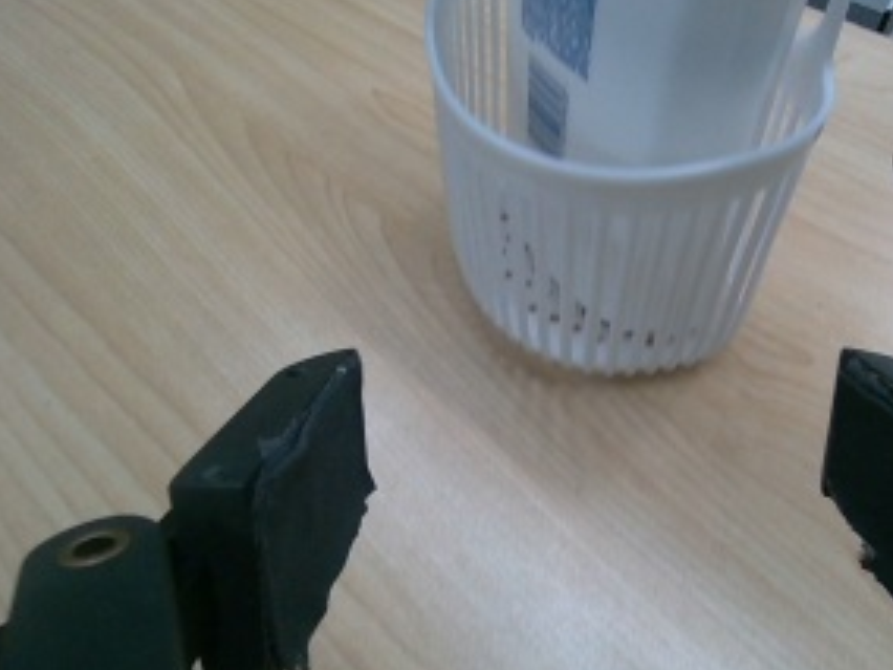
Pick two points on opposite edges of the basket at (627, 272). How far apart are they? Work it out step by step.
True size ≈ 8.7 cm
Edges: (448, 174), (800, 174)
Size in pixels = 800 − 448 = 352 px
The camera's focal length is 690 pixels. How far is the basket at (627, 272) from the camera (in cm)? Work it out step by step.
Distance = focal length × true size / size in pixels = 690 × 8.7 / 352 = 17.1 cm
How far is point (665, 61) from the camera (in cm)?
15.5
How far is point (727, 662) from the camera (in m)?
0.174
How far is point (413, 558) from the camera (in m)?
0.189
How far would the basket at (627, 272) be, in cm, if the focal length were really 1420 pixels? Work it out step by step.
Distance = focal length × true size / size in pixels = 1420 × 8.7 / 352 = 35.1 cm
